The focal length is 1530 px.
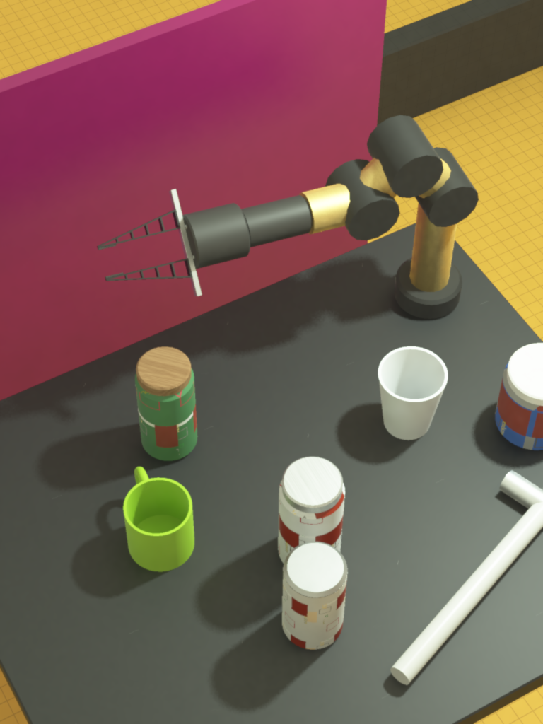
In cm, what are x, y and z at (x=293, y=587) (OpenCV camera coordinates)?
(2.3, 22.9, 156.1)

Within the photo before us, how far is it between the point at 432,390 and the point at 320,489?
26.7 centimetres

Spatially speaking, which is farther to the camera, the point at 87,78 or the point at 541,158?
the point at 541,158

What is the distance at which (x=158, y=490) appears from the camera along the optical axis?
5.607 ft

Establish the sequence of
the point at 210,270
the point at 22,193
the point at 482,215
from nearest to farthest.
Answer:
1. the point at 22,193
2. the point at 210,270
3. the point at 482,215

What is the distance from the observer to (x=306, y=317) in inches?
76.19

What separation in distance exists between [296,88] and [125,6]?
160.0cm

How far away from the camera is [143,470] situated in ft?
5.618

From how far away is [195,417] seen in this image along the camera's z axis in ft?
5.813

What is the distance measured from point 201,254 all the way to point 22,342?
46.5cm

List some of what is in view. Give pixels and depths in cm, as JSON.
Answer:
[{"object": "can", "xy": [314, 594], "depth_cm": 155.5}, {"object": "mug", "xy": [158, 517], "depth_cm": 174.7}]

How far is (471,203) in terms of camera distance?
1792mm

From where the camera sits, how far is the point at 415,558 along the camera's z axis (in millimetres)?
1721

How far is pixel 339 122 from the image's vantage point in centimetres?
207.1

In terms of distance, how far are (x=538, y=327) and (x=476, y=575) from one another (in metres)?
1.284

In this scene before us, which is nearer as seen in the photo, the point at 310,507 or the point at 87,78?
the point at 310,507

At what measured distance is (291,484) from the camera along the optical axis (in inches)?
63.35

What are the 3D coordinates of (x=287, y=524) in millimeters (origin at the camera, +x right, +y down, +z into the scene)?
(17, 174, 1637)
